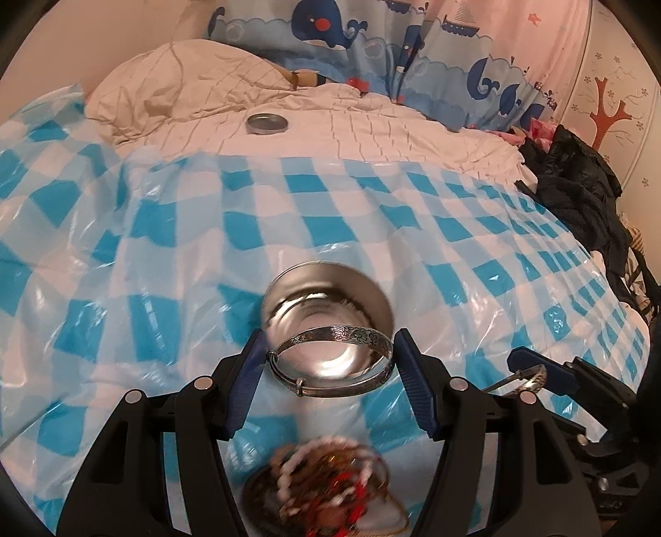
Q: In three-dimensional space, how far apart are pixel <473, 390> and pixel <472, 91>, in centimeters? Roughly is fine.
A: 108 cm
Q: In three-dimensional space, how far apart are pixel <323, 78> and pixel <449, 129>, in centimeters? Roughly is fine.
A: 49 cm
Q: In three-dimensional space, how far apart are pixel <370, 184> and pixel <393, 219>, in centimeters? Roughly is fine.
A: 11 cm
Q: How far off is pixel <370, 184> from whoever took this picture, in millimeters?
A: 387 mm
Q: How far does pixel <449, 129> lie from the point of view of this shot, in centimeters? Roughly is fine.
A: 76 cm
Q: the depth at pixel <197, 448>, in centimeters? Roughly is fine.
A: 5 cm
